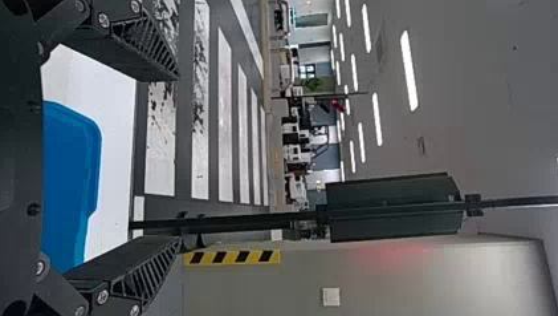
[request] Report the point-to-point distance between pixel x=194, y=39 and the spot @ x=313, y=82.
[reply] 7.99 metres
[request] How far is the spot @ x=313, y=82 from me, looking through this camera?
[reply] 10.43 metres
[request] So how far away from us is pixel x=202, y=280 in this picture?
[reply] 2.29 metres
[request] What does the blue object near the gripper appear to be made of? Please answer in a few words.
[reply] It appears to be plastic.
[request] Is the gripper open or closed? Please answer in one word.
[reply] Open
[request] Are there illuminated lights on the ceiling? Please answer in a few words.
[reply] Yes, there are several.
